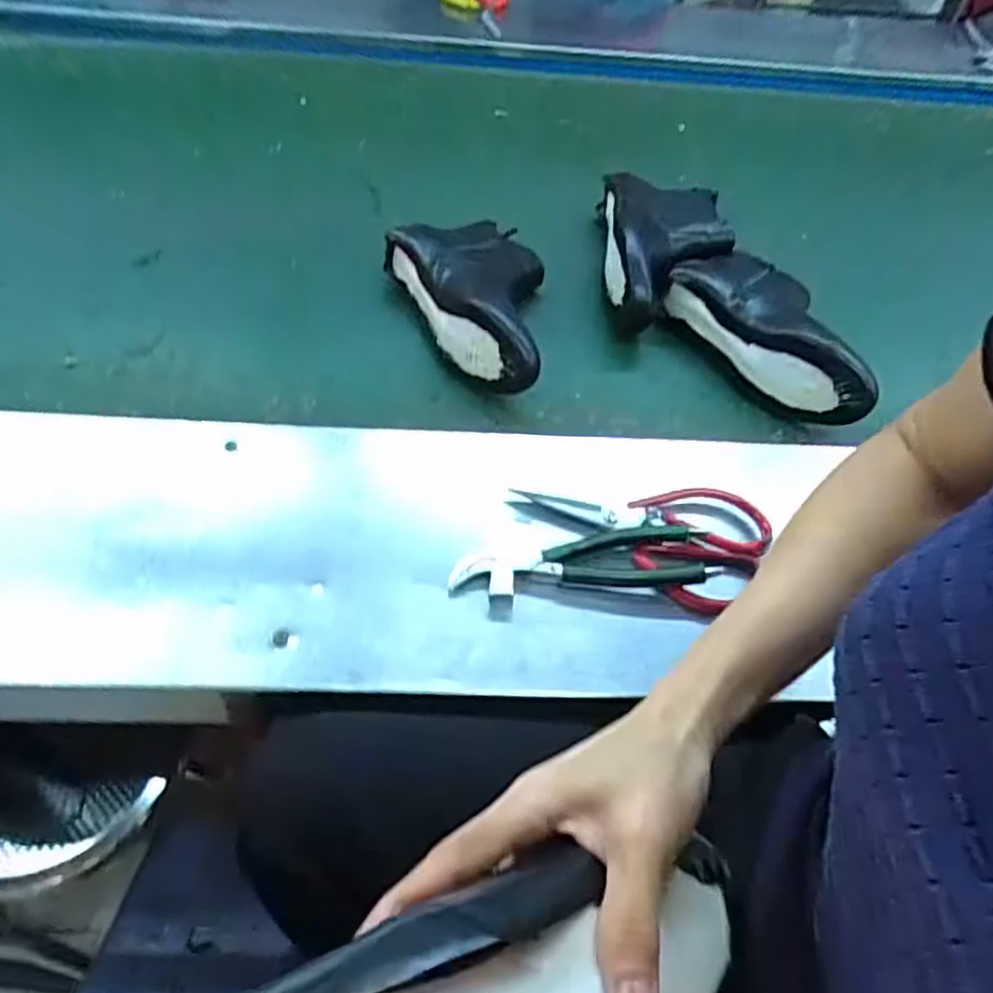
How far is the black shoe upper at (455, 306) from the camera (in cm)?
70.8
